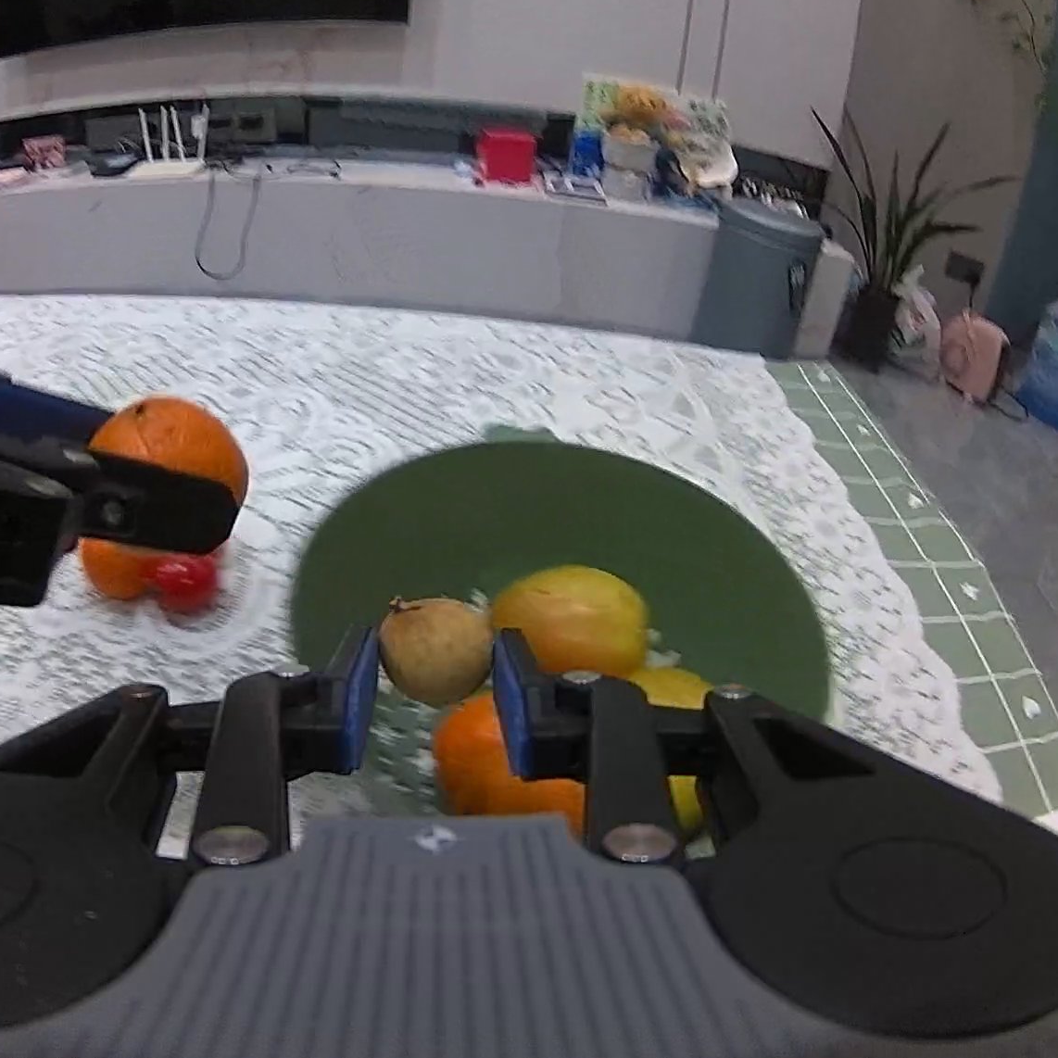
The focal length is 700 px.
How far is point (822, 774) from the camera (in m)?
0.068
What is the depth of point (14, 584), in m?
0.090
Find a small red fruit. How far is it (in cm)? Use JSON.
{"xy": [187, 580], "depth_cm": 30.8}
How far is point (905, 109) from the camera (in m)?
1.424
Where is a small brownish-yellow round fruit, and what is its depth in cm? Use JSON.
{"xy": [437, 649], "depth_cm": 13.7}
